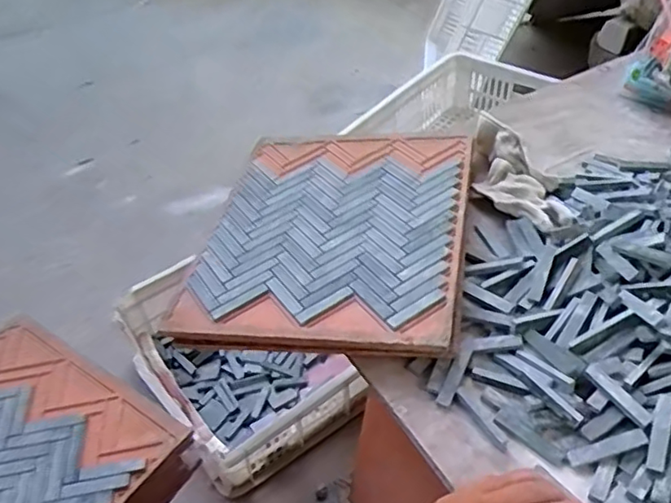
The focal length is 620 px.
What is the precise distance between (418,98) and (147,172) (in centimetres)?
64.7

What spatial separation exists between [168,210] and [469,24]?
82.5 cm

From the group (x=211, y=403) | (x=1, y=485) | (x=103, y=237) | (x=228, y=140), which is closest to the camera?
(x=1, y=485)

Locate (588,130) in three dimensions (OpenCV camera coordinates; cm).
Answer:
(35.5, -17.0, 87.4)

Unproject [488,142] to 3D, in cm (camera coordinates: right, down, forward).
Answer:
(20.1, -14.4, 81.5)

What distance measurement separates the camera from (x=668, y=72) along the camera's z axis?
0.85 meters

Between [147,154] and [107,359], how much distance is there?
56.1cm

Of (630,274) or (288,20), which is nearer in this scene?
(630,274)

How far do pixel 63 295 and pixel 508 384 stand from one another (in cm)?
99.9

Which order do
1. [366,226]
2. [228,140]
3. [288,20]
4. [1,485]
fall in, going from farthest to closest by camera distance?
[228,140] → [288,20] → [366,226] → [1,485]

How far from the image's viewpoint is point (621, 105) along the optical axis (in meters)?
0.91

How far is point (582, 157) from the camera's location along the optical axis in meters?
0.83

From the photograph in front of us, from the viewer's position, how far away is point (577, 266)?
64.4 centimetres

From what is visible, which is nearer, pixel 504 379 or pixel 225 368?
pixel 504 379

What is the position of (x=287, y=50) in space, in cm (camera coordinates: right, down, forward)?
(-12.3, -51.0, 158.0)

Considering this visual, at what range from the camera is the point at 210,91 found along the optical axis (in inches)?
60.74

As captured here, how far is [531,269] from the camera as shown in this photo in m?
0.66

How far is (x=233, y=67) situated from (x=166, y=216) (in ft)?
1.39

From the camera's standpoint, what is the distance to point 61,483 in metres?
0.58

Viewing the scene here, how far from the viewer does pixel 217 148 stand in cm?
170.0

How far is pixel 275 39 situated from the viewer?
1527 mm

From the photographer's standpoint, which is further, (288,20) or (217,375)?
(288,20)

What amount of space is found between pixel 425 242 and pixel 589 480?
27.7 cm
